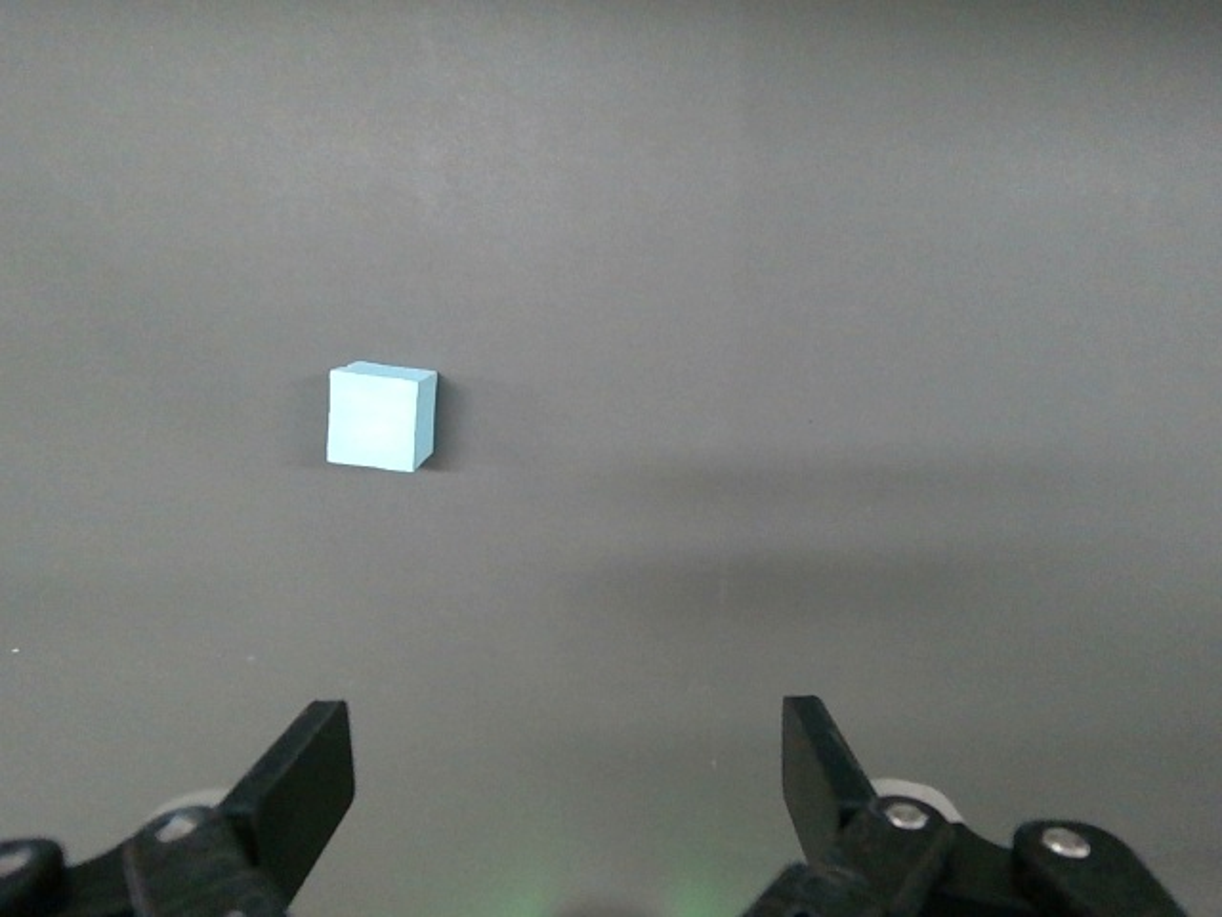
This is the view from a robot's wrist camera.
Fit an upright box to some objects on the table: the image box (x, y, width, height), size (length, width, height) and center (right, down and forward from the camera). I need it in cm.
light blue cube: [327, 361, 110, 111]; [6.7, 6.6, 5.6]; [-15.4, -3.3, 51.7] cm

